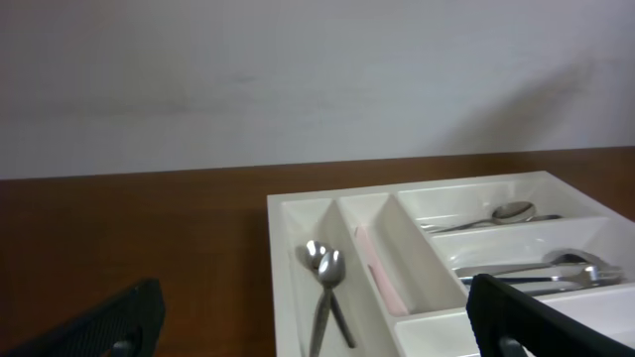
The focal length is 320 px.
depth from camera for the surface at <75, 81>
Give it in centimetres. 54.9 cm
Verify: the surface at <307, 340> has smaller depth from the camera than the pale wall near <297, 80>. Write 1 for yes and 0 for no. 1
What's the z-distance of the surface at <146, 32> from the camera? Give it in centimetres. 53.1 cm
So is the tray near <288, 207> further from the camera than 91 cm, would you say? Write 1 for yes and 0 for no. 0
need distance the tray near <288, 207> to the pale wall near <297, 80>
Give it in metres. 0.272 m
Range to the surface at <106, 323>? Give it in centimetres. 7.1 cm
